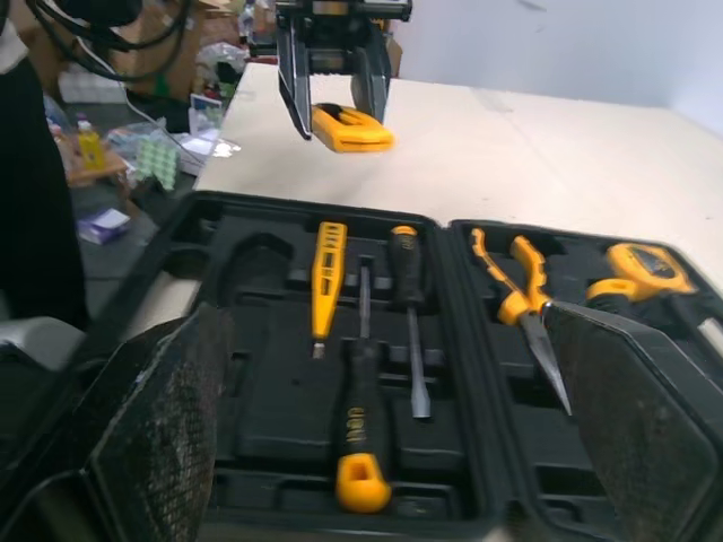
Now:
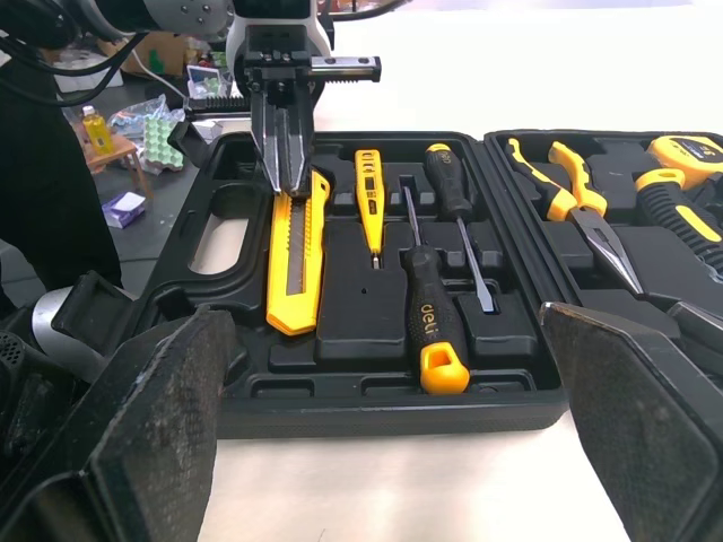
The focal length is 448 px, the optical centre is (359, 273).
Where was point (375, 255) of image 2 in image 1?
[317, 341]
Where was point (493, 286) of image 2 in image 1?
[433, 385]
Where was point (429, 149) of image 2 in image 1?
[393, 231]
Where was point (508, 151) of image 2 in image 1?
[470, 243]
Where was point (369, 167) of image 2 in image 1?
[332, 242]
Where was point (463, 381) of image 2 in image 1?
[381, 498]
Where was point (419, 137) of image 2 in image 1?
[386, 216]
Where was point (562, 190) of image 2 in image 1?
[514, 291]
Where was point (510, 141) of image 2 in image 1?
[473, 232]
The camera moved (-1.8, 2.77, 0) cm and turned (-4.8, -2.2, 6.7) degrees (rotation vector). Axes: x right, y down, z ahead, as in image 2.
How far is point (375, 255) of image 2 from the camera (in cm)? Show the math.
Match in image 1: (317, 341)
Lens distortion: small
With the camera's turn undone = (317, 341) rotated by (4.8, 2.2, -6.7) degrees = (341, 306)
Parallax in y = 306 - 255 = 51 px
Pixels from centre = 306 - 273 = 33 px
Depth = (focal length · move down - pixels from centre · move ahead) / parallax = (448 · 2.77 - 33 · 0) / 51 = (1240.96 - 0) / 51 = 1240.96 / 51 = 24.3 cm
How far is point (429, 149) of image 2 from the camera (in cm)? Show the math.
Match in image 1: (393, 231)
Lens distortion: small
With the camera's turn undone = (393, 231) rotated by (4.8, 2.2, -6.7) degrees = (403, 188)
Parallax in y = 188 - 149 = 39 px
Pixels from centre = 188 - 273 = -85 px
Depth = (focal length · move down - pixels from centre · move ahead) / parallax = (448 · 2.77 - (-85) · 0) / 39 = (1240.96 - 0) / 39 = 1240.96 / 39 = 31.8 cm
